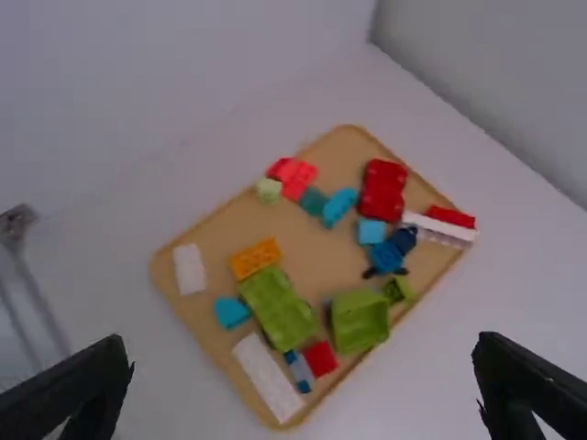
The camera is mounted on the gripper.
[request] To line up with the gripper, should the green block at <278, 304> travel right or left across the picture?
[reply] right
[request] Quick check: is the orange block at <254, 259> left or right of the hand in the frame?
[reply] left
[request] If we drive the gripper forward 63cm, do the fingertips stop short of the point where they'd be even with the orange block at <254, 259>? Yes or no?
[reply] No.
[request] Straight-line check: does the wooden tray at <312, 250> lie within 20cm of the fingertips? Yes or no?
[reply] No.
